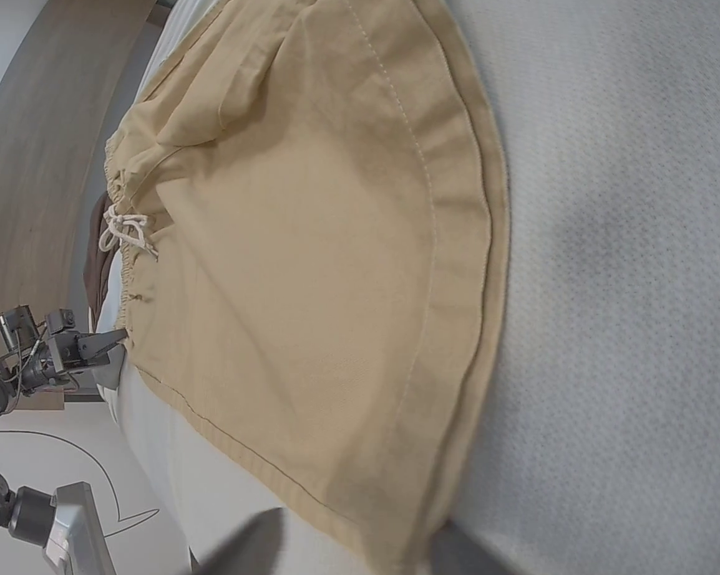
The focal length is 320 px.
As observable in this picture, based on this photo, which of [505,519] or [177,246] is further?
[177,246]

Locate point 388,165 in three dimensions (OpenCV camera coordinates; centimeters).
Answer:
(1.0, -4.4, 11.5)

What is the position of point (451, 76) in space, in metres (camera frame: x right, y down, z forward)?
(0.027, -0.063, 0.088)

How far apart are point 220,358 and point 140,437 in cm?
30.5

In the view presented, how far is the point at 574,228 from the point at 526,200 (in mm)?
15

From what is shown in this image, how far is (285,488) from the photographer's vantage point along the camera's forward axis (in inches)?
4.92

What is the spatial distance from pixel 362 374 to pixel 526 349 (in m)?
0.057

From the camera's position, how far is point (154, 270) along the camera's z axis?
32.7 centimetres

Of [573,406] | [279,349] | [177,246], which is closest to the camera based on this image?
[573,406]

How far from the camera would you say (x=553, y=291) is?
7.4cm

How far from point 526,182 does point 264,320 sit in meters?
0.123

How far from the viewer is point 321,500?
110mm

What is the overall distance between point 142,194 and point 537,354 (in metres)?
0.373

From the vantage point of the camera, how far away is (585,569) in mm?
51

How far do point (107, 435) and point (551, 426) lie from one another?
120.6 cm

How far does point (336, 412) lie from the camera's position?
117mm

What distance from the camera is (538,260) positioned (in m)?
0.078

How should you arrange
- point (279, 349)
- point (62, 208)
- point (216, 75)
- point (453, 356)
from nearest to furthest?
point (453, 356), point (279, 349), point (216, 75), point (62, 208)

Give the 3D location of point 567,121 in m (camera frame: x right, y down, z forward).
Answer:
(0.055, -0.047, 0.076)

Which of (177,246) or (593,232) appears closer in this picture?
(593,232)

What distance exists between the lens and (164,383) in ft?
0.859

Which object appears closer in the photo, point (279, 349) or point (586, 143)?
point (586, 143)

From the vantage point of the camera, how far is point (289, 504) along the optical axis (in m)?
0.121
